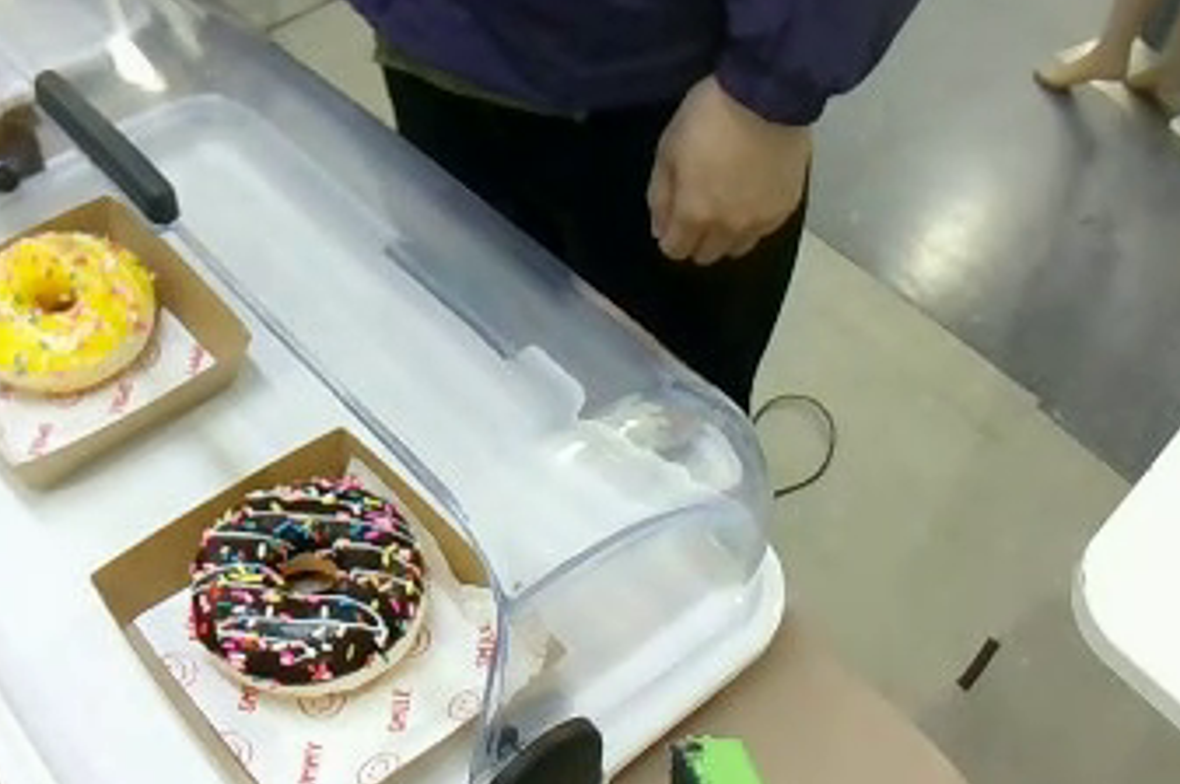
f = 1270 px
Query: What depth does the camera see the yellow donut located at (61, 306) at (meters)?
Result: Approx. 0.612 metres.
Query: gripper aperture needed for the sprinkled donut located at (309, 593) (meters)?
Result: Approx. 0.090 metres.
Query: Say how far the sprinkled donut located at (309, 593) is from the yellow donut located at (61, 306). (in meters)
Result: Approx. 0.220 metres.
